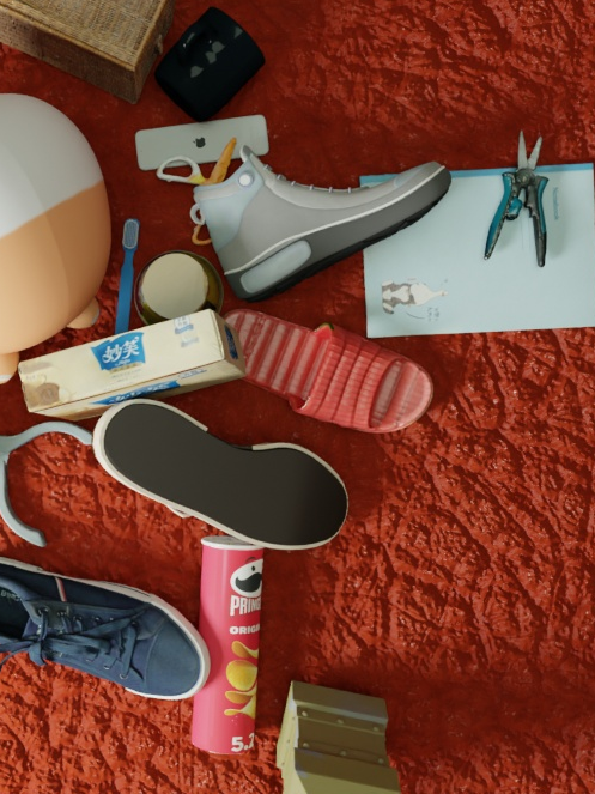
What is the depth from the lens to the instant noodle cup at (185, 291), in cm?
117.5
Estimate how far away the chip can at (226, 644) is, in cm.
118.7
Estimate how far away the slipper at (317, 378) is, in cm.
119.0
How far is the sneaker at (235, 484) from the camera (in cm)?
118.8
